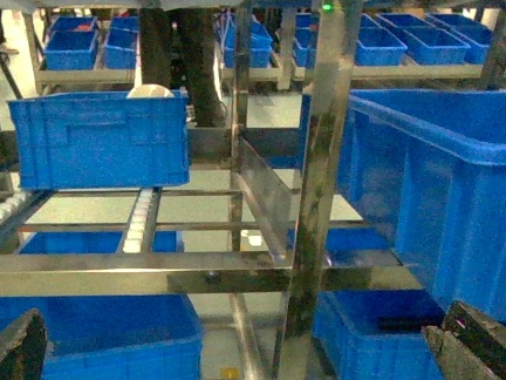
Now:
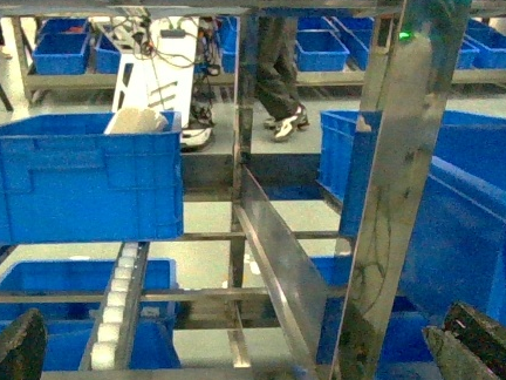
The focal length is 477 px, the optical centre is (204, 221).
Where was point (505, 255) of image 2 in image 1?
[412, 158]
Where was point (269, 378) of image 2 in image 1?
[252, 256]
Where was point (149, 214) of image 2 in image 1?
[162, 163]
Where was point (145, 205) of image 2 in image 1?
[158, 157]
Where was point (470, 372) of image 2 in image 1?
on the gripper
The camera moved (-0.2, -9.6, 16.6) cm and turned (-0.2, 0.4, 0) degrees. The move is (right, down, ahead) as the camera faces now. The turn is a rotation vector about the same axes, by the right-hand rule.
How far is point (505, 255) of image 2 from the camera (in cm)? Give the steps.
Match in image 1: (412, 158)
Lens distortion: small
Corrected for the turn = (412, 158) rotated by (0.2, -0.4, 0) degrees = (408, 156)
Shift in y = 156 - 255 = -99 px
Pixels from centre = 156 - 221 = -65 px
Depth = (focal length * move down - pixels from centre * move ahead) / shift = (477 * (-9.6) - (-65) * 16.6) / (-99) = (-4579.2 - (-1079)) / (-99) = -3500.2 / (-99) = 35.4 cm
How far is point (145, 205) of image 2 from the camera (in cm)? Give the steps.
Match in image 1: (158, 157)
Lens distortion: small
Corrected for the turn = (158, 157) rotated by (0.2, -0.4, 0) degrees = (155, 155)
Shift in y = 155 - 205 = -50 px
Pixels from centre = 155 - 221 = -66 px
Depth = (focal length * move down - pixels from centre * move ahead) / shift = (477 * (-9.6) - (-66) * 16.6) / (-50) = (-4579.2 - (-1095.6)) / (-50) = -3483.6 / (-50) = 69.7 cm
